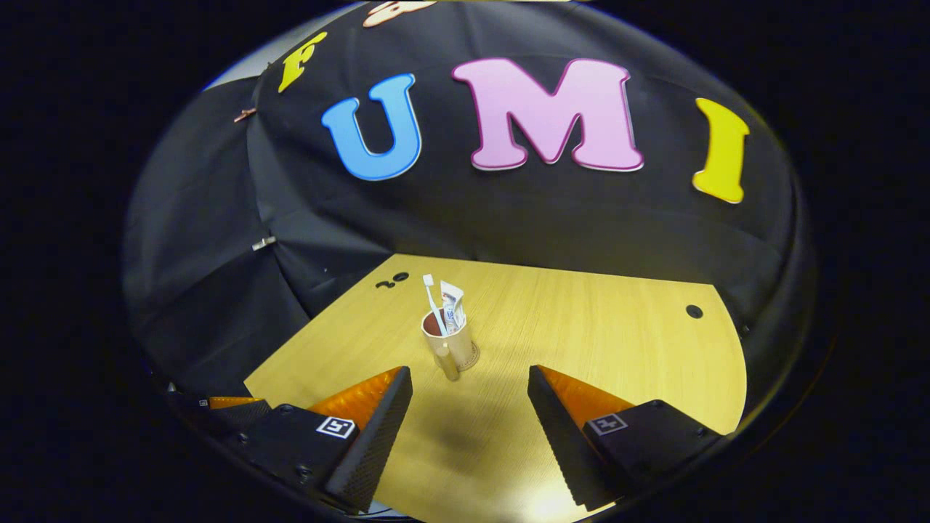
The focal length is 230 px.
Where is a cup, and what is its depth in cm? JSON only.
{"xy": [463, 349], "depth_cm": 36.9}
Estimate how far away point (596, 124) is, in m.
0.309
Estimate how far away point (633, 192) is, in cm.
37.9
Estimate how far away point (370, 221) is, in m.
0.695
